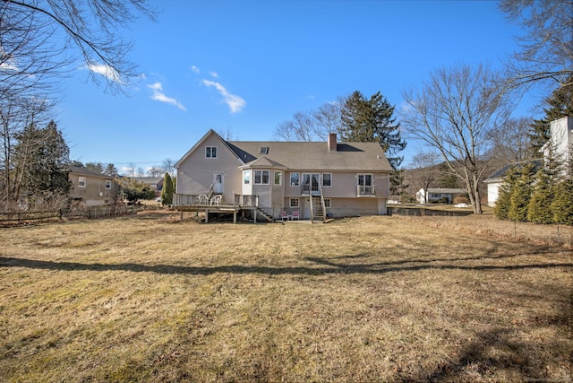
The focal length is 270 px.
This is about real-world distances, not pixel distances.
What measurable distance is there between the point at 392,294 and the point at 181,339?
12.4 ft

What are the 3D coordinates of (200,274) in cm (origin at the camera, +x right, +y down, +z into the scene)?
(-208, 199, 640)

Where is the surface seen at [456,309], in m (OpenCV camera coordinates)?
(2.86, 1.97, 4.46)

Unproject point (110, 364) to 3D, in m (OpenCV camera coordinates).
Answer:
(-1.99, 1.96, 3.01)

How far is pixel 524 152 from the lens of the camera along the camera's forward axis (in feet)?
112

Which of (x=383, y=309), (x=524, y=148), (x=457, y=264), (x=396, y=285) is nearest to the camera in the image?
(x=383, y=309)

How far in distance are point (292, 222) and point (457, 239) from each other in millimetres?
10724

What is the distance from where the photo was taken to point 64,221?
17.4 meters

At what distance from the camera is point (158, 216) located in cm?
2166

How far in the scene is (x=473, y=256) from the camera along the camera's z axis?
26.0ft

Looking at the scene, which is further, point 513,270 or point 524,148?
point 524,148

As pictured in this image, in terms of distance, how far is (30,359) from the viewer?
3127 millimetres

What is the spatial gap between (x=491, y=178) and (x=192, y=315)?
130 feet

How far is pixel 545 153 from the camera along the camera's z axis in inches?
734

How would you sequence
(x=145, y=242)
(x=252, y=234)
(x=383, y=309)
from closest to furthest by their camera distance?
(x=383, y=309) → (x=145, y=242) → (x=252, y=234)

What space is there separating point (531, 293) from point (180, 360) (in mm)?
6241

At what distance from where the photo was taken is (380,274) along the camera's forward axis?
6441 mm

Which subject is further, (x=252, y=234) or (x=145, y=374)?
(x=252, y=234)

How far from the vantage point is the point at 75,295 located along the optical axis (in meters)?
4.98

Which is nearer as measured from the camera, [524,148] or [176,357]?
[176,357]

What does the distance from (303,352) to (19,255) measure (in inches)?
382

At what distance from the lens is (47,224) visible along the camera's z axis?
1567cm

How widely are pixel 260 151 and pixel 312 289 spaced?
20.0m
